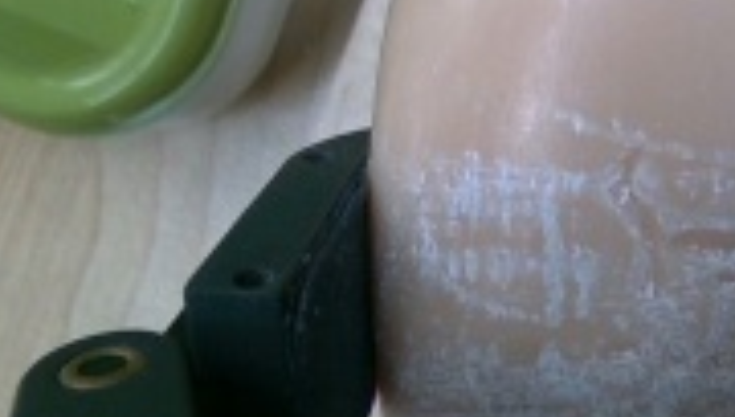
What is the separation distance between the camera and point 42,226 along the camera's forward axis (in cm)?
16.8

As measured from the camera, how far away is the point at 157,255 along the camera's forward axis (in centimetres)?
16.3

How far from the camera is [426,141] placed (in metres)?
0.070

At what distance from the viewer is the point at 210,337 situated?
6.9cm

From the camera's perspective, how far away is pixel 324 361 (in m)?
0.073

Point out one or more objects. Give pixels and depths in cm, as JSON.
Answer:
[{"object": "soap", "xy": [655, 206], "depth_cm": 6.3}]

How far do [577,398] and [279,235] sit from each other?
2.7cm

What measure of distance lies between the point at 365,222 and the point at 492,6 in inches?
0.95

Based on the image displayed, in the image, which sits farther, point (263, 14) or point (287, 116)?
point (287, 116)

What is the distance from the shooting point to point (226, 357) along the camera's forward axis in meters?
0.069

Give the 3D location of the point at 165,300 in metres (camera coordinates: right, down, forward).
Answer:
(-0.034, 0.016, 0.164)

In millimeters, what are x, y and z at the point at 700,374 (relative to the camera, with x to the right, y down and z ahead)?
(25, 13, 65)

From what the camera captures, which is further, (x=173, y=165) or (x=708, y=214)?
(x=173, y=165)

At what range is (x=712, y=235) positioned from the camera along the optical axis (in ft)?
0.204

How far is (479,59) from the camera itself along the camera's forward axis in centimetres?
6.7
